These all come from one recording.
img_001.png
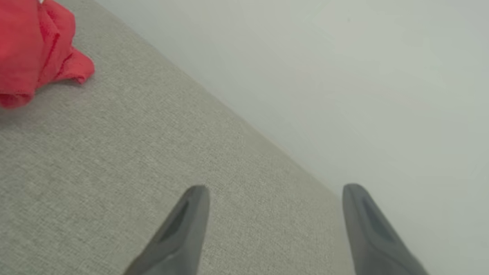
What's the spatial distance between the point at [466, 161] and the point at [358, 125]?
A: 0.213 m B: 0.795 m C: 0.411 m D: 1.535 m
A
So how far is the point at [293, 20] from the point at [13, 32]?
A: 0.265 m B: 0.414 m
B
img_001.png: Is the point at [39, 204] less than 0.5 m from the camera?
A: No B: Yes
B
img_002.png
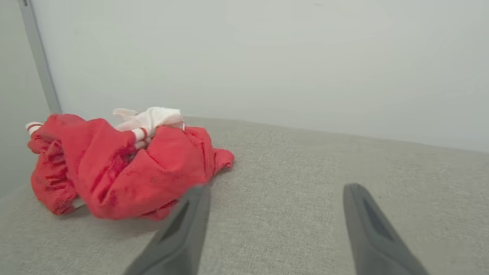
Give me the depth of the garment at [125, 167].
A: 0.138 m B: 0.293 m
B
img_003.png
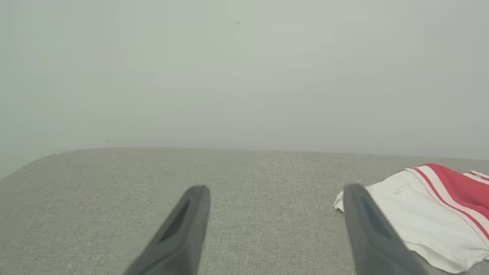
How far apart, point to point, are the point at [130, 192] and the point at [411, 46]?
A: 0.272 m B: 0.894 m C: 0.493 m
C
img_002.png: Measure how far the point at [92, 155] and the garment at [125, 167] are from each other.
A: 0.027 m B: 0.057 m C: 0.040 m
A
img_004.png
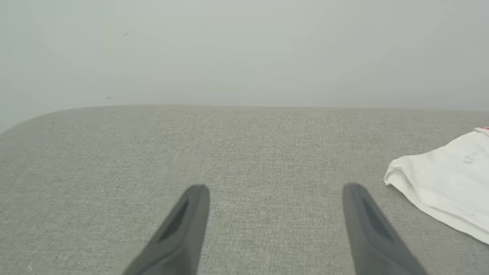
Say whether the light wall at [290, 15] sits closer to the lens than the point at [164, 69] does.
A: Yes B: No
A
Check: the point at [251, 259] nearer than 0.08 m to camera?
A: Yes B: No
B
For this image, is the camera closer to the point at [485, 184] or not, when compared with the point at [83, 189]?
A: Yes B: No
A
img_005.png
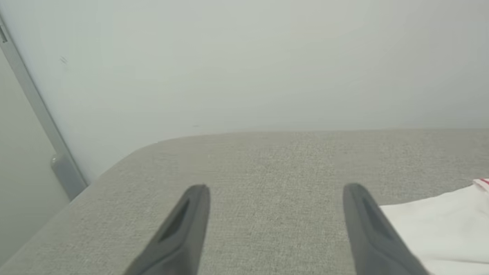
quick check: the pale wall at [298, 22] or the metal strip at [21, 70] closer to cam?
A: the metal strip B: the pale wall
B
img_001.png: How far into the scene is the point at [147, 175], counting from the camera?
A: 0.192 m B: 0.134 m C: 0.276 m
C
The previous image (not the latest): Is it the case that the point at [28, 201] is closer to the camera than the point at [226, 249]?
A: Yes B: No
B
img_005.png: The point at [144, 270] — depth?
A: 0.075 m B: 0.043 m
A
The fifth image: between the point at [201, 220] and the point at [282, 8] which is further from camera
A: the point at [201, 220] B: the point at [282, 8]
B
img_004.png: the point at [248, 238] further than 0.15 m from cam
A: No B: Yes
B
